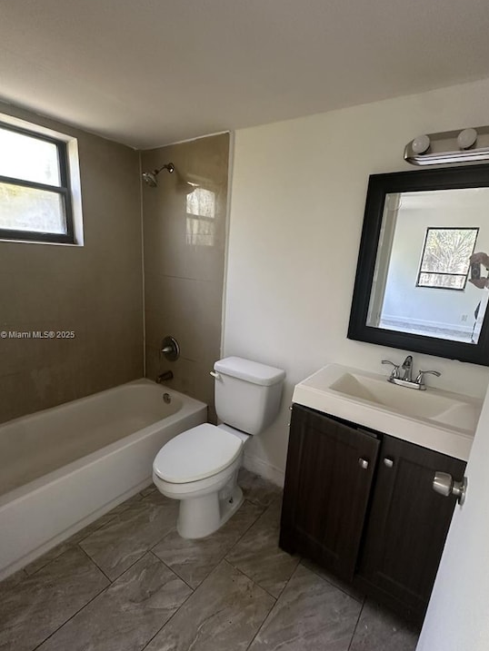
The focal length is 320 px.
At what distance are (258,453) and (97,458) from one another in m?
1.02

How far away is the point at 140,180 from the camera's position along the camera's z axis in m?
2.48

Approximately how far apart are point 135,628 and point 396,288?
1.83m

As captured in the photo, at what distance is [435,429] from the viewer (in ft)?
3.58

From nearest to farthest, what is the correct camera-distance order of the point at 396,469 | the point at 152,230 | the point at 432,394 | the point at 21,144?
the point at 396,469 → the point at 432,394 → the point at 21,144 → the point at 152,230

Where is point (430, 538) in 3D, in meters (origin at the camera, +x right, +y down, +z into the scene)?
(0.68, 0.78, 1.12)

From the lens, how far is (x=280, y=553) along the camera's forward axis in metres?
1.57

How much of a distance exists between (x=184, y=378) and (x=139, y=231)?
122 centimetres

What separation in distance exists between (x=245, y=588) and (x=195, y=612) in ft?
0.77

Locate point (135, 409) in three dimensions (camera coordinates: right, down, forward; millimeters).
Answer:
(-921, 724, 2660)

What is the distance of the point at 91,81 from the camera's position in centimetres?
146

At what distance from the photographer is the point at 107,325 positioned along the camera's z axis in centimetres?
245

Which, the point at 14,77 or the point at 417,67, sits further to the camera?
the point at 14,77

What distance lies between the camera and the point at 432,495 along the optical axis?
1.10 metres

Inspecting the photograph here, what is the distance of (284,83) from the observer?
1.38 meters

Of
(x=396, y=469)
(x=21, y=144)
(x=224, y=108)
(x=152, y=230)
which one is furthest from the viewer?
(x=152, y=230)

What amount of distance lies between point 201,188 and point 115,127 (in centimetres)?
62

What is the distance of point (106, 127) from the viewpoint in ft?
6.64

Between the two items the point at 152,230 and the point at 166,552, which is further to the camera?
the point at 152,230

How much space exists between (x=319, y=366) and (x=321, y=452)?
57 cm

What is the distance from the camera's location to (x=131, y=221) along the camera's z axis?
8.11ft

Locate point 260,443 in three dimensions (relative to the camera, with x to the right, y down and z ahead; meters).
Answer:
(0.11, 0.82, 2.14)

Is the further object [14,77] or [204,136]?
[204,136]
